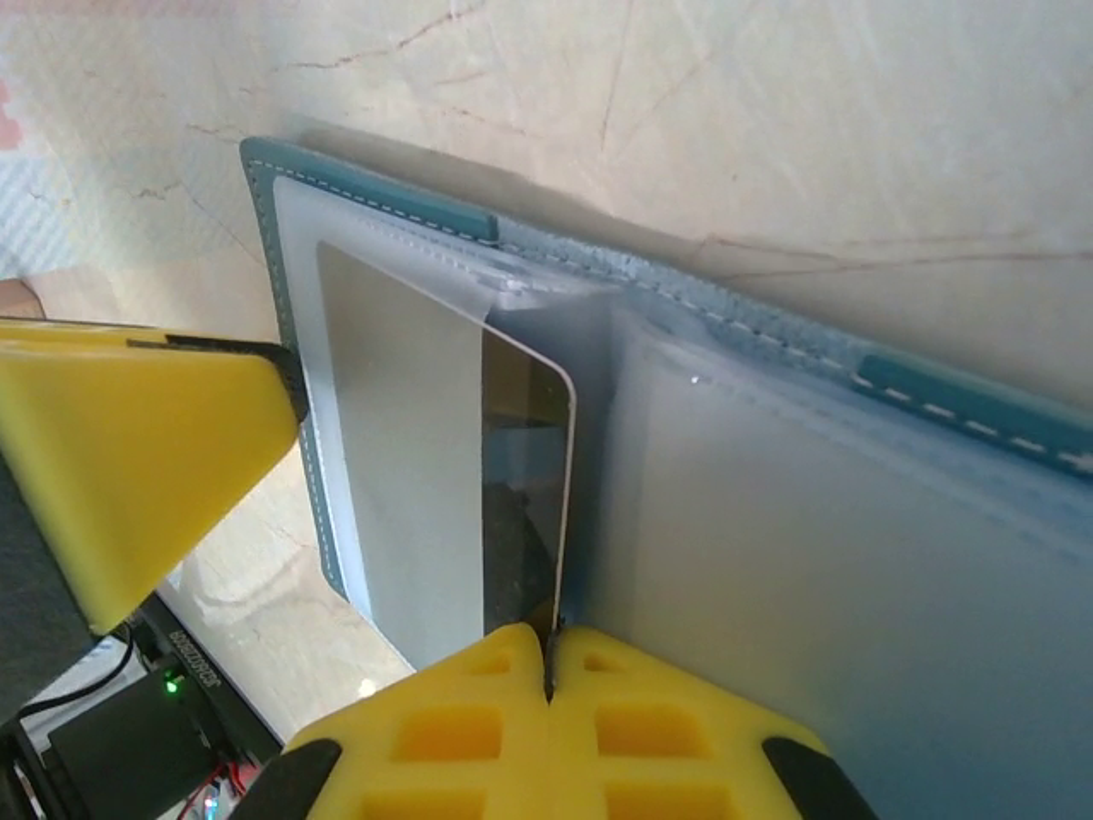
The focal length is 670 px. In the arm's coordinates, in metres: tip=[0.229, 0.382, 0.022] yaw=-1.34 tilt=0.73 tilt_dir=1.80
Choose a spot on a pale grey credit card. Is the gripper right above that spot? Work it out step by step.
Pale grey credit card: at (410, 446)
Spot straight below the gripper: (599, 621)
Offset right in the picture: about -0.027 m
Offset up in the picture: about 0.025 m
Picture right, in the arm's axes = (cos(yaw), sin(yaw)) = (cos(-1.34), sin(-1.34)) = (0.229, -0.973)
Picture up, in the arm's axes = (-sin(yaw), cos(yaw)) = (0.973, 0.229)
Move = offset right * picture right + offset up * picture up = -0.027 * (0.229, -0.973) + 0.025 * (0.973, 0.229) = (0.018, 0.032) m
Target = tip + move = (0.229, 0.382) + (0.018, 0.032) = (0.247, 0.414) m
Length of the move = sqrt(0.018^2 + 0.032^2) = 0.037 m
Lined up (within 0.02 m)? 0.037 >= 0.02, so no
